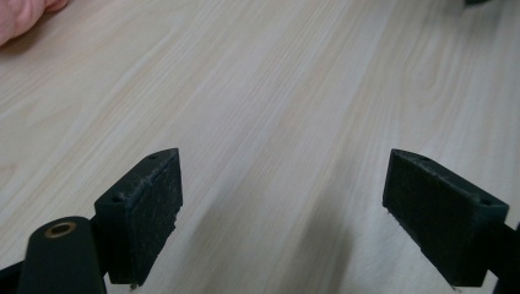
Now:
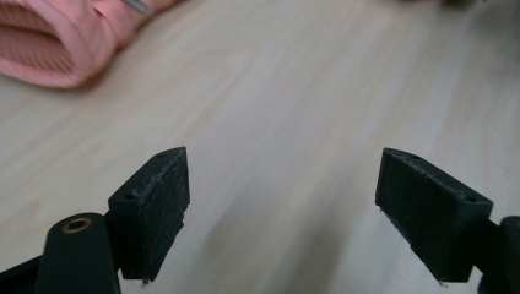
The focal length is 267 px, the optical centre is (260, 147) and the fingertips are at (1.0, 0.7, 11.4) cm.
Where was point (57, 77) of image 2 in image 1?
out of view
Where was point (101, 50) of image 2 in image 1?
[25, 7]
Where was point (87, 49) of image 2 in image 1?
[8, 4]
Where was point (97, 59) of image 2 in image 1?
[21, 16]
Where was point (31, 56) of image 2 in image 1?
out of view
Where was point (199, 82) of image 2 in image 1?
[137, 41]
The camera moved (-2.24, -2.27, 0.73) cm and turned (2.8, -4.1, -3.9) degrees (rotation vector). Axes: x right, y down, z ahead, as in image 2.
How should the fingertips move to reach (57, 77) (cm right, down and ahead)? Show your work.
Match in image 1: out of view, so can't triangulate
Depth ≈ 15.2 cm
Right of the camera = (x - centre x) × depth / focal length = (57 - 260) × 15.2 / 267 = -11.6 cm
Down from the camera = (y - centre y) × depth / focal length = (77 - 147) × 15.2 / 267 = -4.0 cm
Offset = (right, down, depth) - fingertips = (-11.6, -4.0, 15.2) - (1.0, 0.7, 11.4) = (-12.6, -4.7, 3.8) cm
Is that point where the fingertips would close? no
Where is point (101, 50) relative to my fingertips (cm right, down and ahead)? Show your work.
Match in image 1: (25, 7)
Lens distortion: small
With the camera's turn undone = (25, 7) rotated by (-2.8, 4.1, 3.9) degrees = (71, 17)
Parallax in y = 17 - 50 = -33 px
Pixels from centre = 17 - 147 = -130 px
Depth = (focal length × move down - pixels from centre × move ahead) / parallax = (267 × (-2.27) - (-130) × 0.73) / (-33) = (-606.09 - (-94.9)) / (-33) = -511.19 / (-33) = 15.5 cm
Right of the camera = (x - centre x) × depth / focal length = (101 - 260) × 15.5 / 267 = -9.2 cm
Down from the camera = (y - centre y) × depth / focal length = (50 - 147) × 15.5 / 267 = -5.6 cm
Offset = (right, down, depth) - fingertips = (-9.2, -5.6, 15.5) - (1.0, 0.7, 11.4) = (-10.2, -6.3, 4.1) cm
Is that point where the fingertips would close? no
